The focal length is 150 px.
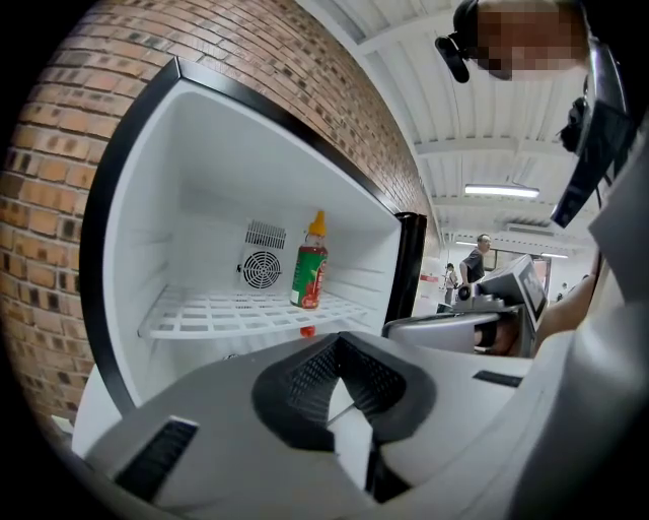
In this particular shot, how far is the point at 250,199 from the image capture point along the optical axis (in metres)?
0.265

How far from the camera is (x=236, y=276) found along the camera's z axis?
0.948 feet

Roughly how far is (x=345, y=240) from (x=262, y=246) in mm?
195

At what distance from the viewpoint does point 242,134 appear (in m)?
0.112

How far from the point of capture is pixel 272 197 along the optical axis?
0.850 feet

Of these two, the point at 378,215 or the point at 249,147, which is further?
the point at 378,215

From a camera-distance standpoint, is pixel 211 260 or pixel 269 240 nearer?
pixel 211 260

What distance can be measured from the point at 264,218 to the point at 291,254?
0.113m

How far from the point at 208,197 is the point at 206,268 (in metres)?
0.135

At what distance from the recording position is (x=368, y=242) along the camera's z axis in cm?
32.7

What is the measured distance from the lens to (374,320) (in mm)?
302

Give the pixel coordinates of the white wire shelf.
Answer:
(224, 312)

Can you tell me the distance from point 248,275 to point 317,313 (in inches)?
7.07

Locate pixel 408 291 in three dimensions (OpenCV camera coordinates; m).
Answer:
(0.149, 0.070, 0.289)

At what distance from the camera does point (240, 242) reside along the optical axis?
0.292 m

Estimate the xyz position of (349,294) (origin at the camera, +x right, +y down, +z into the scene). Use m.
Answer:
(0.034, 0.083, 0.340)

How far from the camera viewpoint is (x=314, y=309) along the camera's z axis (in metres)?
0.260

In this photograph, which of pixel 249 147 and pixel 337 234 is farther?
pixel 337 234
